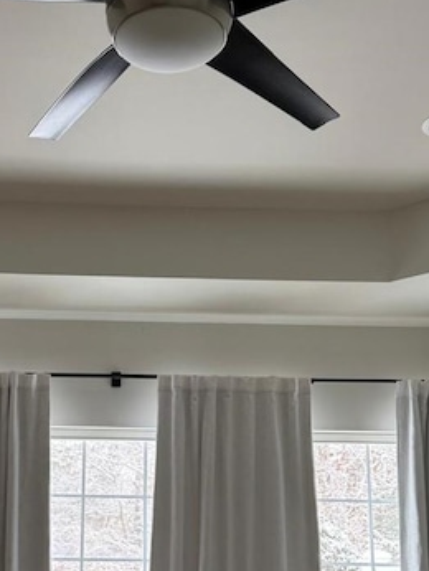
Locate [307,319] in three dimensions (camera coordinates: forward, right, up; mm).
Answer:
(4393, 419, -160)

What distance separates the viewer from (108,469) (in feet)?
13.7

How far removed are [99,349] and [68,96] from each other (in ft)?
6.89

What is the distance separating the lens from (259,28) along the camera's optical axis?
2717 mm

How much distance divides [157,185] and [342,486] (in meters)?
1.63

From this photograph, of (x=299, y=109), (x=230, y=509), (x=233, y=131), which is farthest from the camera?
(x=230, y=509)

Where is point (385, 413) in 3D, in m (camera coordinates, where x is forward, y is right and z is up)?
(4.32, 0.76, -0.58)

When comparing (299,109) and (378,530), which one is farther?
(378,530)

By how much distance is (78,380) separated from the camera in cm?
419

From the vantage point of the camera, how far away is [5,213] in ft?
12.4

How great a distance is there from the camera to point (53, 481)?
414 cm

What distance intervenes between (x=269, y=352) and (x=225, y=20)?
2.53m

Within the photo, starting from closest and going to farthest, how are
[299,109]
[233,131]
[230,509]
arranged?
[299,109] → [233,131] → [230,509]

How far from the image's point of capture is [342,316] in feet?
14.3

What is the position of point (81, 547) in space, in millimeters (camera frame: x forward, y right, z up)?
(4049, -577, -1138)

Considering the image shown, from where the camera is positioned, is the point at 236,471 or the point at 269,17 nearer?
the point at 269,17

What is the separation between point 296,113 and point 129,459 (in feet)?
7.22

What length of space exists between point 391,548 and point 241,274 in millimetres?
1444

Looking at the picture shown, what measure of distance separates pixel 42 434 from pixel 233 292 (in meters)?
1.00

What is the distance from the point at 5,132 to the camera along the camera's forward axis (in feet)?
10.6

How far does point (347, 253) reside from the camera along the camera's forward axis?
155 inches

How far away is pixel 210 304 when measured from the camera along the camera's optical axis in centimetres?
416
